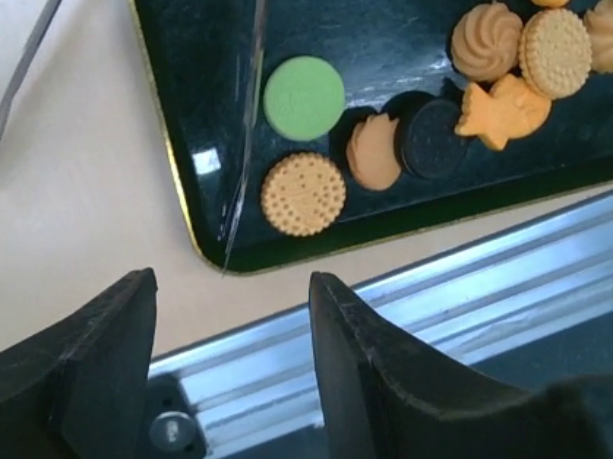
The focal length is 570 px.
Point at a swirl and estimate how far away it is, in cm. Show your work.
Position in the image: (486, 37)
Edge pixels: (479, 82), (492, 1)
Apparent size = sqrt((492 - 479)^2 + (82 - 1)^2) = 82 px
Physical size ≈ 4.3 cm
Distance from the camera = focal length * physical size / apparent size = 570 * 4.3 / 82 = 29.9 cm
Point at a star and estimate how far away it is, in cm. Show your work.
Position in the image: (504, 111)
Edge pixels: (488, 146), (517, 77)
Apparent size = sqrt((517 - 488)^2 + (146 - 77)^2) = 75 px
Physical size ≈ 4.1 cm
Distance from the camera = focal length * physical size / apparent size = 570 * 4.1 / 75 = 31.2 cm
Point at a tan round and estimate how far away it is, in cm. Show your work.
Position in the image: (303, 193)
Edge pixels: (261, 194), (346, 194)
Apparent size = 346 - 261 = 85 px
Physical size ≈ 4.8 cm
Distance from the camera = focal length * physical size / apparent size = 570 * 4.8 / 85 = 32.2 cm
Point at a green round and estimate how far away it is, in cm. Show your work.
Position in the image: (306, 97)
Edge pixels: (304, 56), (304, 141)
Apparent size = 141 - 56 = 85 px
Physical size ≈ 4.5 cm
Distance from the camera = focal length * physical size / apparent size = 570 * 4.5 / 85 = 30.2 cm
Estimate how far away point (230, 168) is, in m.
0.322
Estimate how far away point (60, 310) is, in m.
0.337
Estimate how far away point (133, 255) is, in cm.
33.3
